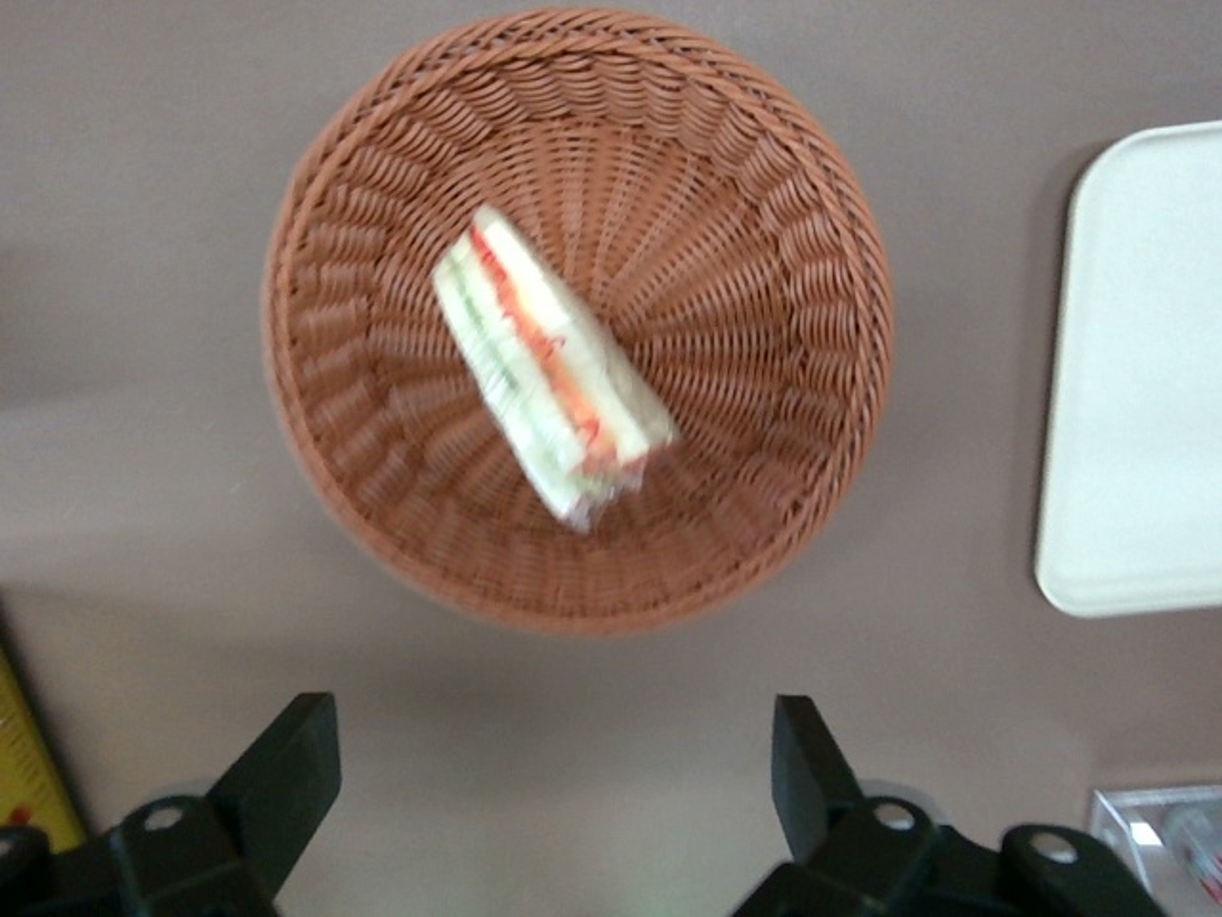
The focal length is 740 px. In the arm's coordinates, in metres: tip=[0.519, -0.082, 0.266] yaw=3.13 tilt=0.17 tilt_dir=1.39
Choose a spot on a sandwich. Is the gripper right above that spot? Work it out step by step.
Sandwich: at (550, 369)
Where the gripper would land: (592, 491)
Offset right in the picture ~ -0.018 m
Offset up in the picture ~ 0.044 m
Picture right, in the arm's axes = (cos(yaw), sin(yaw)) = (cos(3.13), sin(3.13)) = (-1.000, 0.012)
Picture up, in the arm's axes = (-sin(yaw), cos(yaw)) = (-0.012, -1.000)
Move = offset right * picture right + offset up * picture up = -0.018 * (-1.000, 0.012) + 0.044 * (-0.012, -1.000) = (0.017, -0.044) m
Goal = tip + move = (0.519, -0.082) + (0.017, -0.044) = (0.536, -0.126) m
Length of the move = sqrt(0.017**2 + (-0.044)**2) = 0.047 m
Lined up (within 0.02 m)? 0.047 >= 0.02, so no
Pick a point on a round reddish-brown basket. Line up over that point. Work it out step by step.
Round reddish-brown basket: at (306, 440)
Where the gripper would land: (592, 491)
Offset right in the picture ~ -0.143 m
Offset up in the picture ~ 0.001 m
Picture right, in the arm's axes = (cos(yaw), sin(yaw)) = (cos(3.13), sin(3.13)) = (-1.000, 0.012)
Picture up, in the arm's axes = (-sin(yaw), cos(yaw)) = (-0.012, -1.000)
Move = offset right * picture right + offset up * picture up = -0.143 * (-1.000, 0.012) + 0.001 * (-0.012, -1.000) = (0.143, -0.003) m
Goal = tip + move = (0.519, -0.082) + (0.143, -0.003) = (0.662, -0.085) m
Length of the move = sqrt(0.143**2 + (-0.003)**2) = 0.143 m
Lined up already (within 0.02 m)? 0.143 >= 0.02, so no
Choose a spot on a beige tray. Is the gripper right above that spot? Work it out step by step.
Beige tray: at (1144, 381)
Where the gripper would land: (592, 491)
Offset right in the picture ~ 0.291 m
Offset up in the picture ~ 0.015 m
Picture right, in the arm's axes = (cos(yaw), sin(yaw)) = (cos(3.13), sin(3.13)) = (-1.000, 0.012)
Picture up, in the arm's axes = (-sin(yaw), cos(yaw)) = (-0.012, -1.000)
Move = offset right * picture right + offset up * picture up = 0.291 * (-1.000, 0.012) + 0.015 * (-0.012, -1.000) = (-0.291, -0.012) m
Goal = tip + move = (0.519, -0.082) + (-0.291, -0.012) = (0.228, -0.094) m
Length of the move = sqrt((-0.291)**2 + (-0.012)**2) = 0.291 m
Lined up (within 0.02 m)? 0.291 >= 0.02, so no
